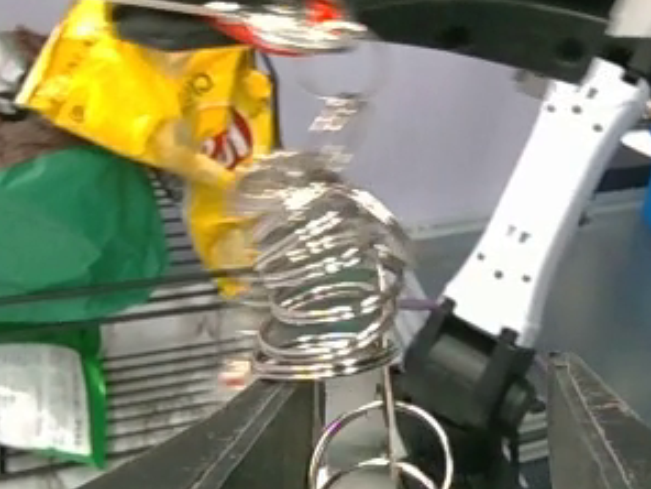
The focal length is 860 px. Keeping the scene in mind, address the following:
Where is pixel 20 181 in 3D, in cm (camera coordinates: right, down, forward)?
(-16.3, -3.4, 50.2)

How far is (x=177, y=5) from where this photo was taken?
0.169 m

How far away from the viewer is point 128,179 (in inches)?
21.42

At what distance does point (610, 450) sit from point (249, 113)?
0.546 m

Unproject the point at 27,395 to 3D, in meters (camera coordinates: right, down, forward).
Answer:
(-0.191, 0.099, 0.596)

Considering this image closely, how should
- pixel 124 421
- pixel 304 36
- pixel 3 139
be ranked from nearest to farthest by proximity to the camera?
pixel 304 36 < pixel 3 139 < pixel 124 421

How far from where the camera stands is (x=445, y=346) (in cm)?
56.8

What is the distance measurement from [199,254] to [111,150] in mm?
104

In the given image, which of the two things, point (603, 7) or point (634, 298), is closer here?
point (603, 7)

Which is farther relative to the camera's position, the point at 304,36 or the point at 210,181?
the point at 210,181

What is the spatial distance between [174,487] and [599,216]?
89.6 cm

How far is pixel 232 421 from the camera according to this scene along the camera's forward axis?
111mm

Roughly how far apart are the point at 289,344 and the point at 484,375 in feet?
1.409

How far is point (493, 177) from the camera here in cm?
89.7

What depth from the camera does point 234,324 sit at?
2.532ft

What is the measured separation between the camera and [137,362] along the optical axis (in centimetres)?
73.2

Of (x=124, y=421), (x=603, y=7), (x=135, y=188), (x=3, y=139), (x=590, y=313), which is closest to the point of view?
(x=603, y=7)

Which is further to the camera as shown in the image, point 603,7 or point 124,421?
point 124,421

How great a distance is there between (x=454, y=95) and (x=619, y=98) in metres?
0.294

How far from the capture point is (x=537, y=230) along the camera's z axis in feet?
1.816

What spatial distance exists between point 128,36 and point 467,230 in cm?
74.9

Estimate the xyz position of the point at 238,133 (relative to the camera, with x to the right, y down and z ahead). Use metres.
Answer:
(-0.058, -0.077, 0.620)

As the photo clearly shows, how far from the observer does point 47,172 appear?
0.508 meters
